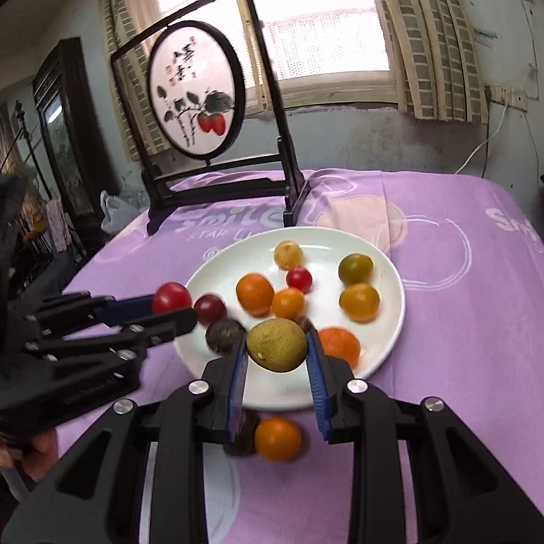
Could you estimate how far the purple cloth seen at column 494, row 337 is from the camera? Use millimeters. The range from the camera to the purple cloth seen at column 494, row 337 is 187 millimeters.
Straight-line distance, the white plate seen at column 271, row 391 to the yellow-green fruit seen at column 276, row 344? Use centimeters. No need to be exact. The segment joining the white plate seen at column 271, row 391 and the yellow-green fruit seen at column 276, row 344 has a length of 13 centimeters.
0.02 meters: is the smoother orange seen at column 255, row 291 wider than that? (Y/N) Y
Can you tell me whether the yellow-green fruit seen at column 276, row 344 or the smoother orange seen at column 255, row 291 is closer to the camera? Out of the yellow-green fruit seen at column 276, row 344 and the smoother orange seen at column 255, row 291, closest to the camera is the yellow-green fruit.
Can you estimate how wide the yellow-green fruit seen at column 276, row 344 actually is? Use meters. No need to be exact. The yellow-green fruit seen at column 276, row 344 is roughly 0.03 meters across.
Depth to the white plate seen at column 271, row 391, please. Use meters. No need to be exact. The z-distance from the camera to the white plate seen at column 271, row 391 is 0.21 meters.
